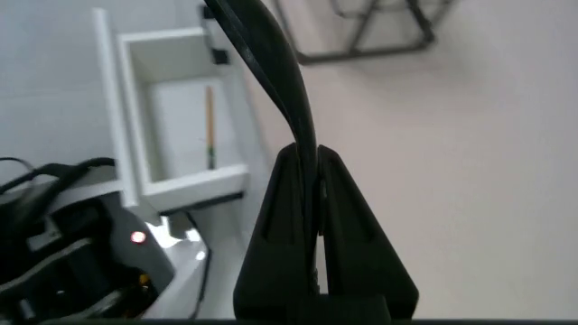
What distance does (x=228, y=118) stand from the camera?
27.18 inches

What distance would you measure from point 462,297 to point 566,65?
1.116 ft

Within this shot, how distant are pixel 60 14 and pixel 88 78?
30.5 cm

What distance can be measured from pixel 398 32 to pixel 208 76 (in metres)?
0.51

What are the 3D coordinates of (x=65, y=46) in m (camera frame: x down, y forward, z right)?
(-0.429, 1.069, -0.807)

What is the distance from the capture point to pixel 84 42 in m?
1.08

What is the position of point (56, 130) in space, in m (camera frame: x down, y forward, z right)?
(-0.111, 0.980, -0.769)

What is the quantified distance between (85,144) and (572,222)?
1.18 meters

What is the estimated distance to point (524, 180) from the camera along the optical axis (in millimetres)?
285

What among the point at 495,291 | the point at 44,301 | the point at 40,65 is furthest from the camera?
the point at 40,65

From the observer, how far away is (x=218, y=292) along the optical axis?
2.723 ft

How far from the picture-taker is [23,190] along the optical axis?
681 mm

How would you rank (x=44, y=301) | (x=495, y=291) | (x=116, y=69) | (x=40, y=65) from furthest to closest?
1. (x=40, y=65)
2. (x=44, y=301)
3. (x=116, y=69)
4. (x=495, y=291)

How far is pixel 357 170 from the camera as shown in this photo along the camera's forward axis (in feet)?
0.82

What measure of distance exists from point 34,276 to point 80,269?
0.272 ft

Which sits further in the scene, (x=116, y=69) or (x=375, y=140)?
(x=116, y=69)

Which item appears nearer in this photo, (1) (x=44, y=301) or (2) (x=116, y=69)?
(2) (x=116, y=69)

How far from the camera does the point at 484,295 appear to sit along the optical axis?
0.772 feet

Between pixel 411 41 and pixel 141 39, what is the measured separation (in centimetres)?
49.7

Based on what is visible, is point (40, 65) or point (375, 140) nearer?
point (375, 140)

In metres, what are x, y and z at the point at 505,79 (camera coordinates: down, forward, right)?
(-0.095, 0.329, 0.249)

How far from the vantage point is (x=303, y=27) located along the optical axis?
11.19 inches

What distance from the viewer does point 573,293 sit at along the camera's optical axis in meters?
0.25
